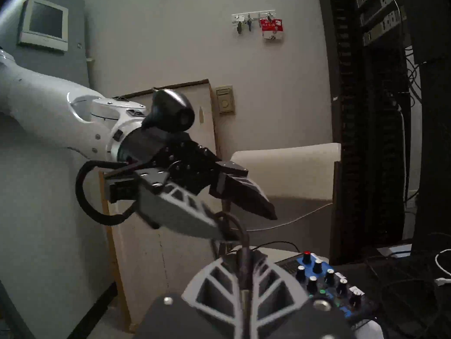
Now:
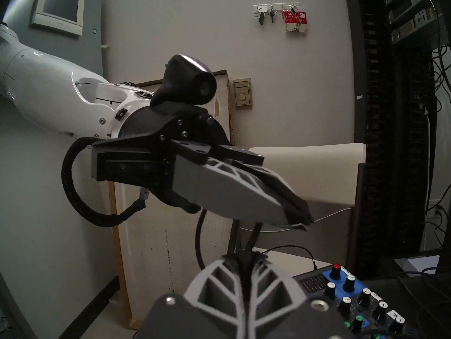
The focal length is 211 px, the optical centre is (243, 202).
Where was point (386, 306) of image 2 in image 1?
[346, 281]
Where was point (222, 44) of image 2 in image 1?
[203, 54]
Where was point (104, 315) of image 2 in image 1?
[105, 321]
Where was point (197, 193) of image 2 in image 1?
moved
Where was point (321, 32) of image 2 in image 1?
[296, 38]
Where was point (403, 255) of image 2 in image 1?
[385, 244]
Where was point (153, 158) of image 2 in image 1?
moved
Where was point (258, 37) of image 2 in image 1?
[236, 46]
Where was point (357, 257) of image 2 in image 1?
[341, 249]
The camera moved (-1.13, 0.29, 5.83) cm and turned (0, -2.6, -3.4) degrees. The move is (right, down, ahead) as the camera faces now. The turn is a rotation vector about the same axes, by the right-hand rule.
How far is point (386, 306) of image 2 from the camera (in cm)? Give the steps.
Match in image 1: (346, 281)
Lens distortion: too large to triangulate
Depth by eye ≈ 20.1 cm
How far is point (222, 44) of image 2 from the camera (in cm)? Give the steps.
Match in image 1: (203, 54)
Lens distortion: too large to triangulate
Depth by eye ≈ 93.0 cm
